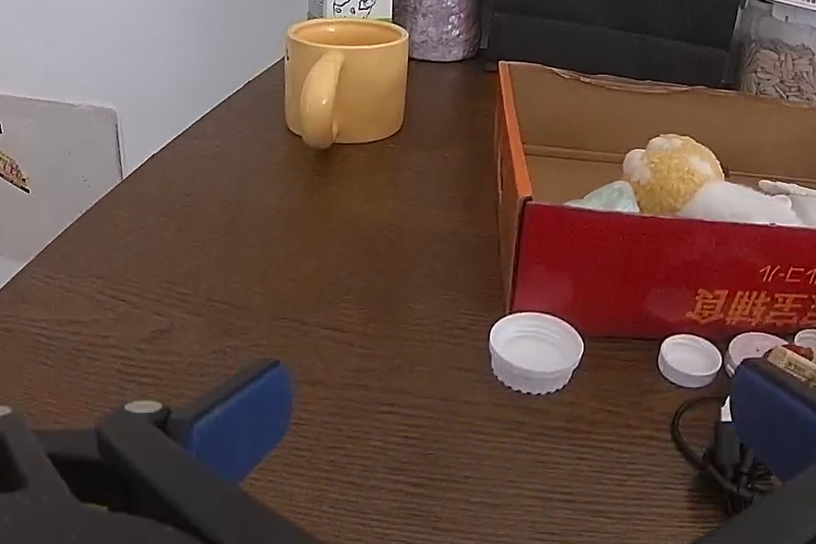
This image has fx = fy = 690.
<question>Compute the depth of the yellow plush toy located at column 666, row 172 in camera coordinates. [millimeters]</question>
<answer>roughly 388 millimeters</answer>
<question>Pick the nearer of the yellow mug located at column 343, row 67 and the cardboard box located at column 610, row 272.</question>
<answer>the cardboard box</answer>
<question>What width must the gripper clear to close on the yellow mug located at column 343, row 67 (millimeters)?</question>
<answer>roughly 92 millimeters</answer>
